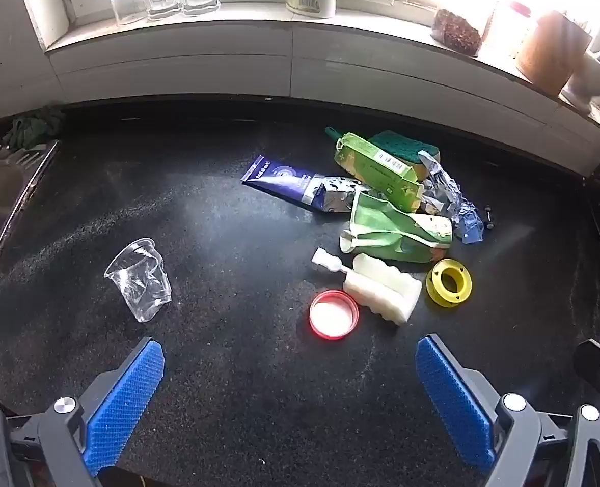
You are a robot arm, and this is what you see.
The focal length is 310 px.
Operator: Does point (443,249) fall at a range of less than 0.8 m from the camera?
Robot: yes
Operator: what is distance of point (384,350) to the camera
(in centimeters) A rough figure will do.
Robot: 31 cm
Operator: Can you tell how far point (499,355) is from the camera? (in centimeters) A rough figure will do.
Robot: 31 cm
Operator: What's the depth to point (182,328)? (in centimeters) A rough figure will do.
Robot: 31 cm
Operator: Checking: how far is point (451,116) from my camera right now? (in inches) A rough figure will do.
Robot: 17 in
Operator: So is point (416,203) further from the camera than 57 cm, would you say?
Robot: no
